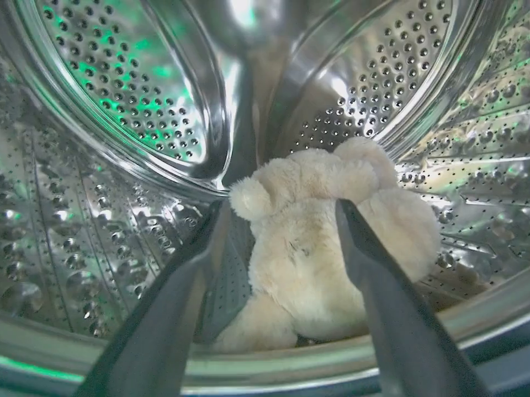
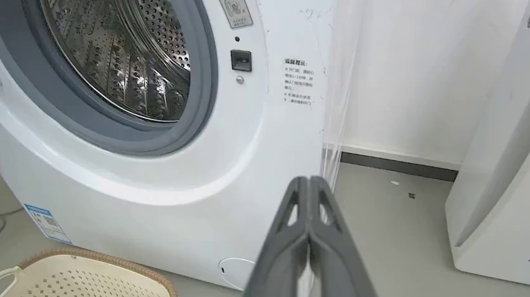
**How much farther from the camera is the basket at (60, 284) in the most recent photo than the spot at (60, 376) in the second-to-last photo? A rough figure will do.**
46 centimeters

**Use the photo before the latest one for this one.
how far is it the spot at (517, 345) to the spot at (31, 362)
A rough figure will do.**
21 centimeters

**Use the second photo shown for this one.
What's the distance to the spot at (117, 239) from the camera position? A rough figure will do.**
63 centimeters

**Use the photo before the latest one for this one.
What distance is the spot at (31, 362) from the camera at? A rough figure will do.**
12 centimeters

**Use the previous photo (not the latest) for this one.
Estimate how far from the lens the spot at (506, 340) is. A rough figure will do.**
10 centimeters

